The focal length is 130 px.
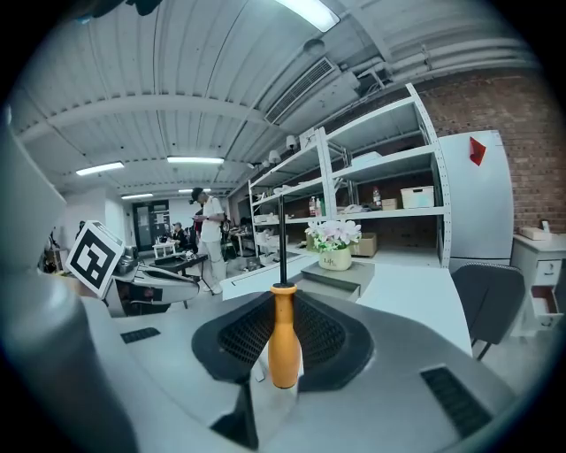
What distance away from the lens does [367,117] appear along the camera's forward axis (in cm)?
84.0

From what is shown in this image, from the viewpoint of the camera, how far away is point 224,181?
196.16 inches

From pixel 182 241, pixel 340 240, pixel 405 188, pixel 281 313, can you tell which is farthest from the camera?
pixel 182 241

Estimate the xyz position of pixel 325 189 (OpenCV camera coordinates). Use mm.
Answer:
(429, -378, 1320)

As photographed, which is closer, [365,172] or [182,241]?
[365,172]

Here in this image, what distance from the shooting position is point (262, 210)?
3148 millimetres

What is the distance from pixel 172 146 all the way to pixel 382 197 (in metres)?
3.880

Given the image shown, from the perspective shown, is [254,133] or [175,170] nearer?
[254,133]

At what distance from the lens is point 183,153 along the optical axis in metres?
2.490

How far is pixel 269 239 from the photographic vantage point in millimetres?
2300

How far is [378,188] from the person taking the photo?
55.39 inches

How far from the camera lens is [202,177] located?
4255mm

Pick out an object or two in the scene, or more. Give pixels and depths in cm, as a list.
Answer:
- screwdriver [281, 332]: 9.8 cm

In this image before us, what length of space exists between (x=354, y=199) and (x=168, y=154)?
12.807ft

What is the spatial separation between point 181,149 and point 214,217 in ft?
6.936

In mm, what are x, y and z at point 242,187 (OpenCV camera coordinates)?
(-1539, -1464, 4755)

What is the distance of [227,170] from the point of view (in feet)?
13.181

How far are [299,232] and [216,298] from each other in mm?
1879
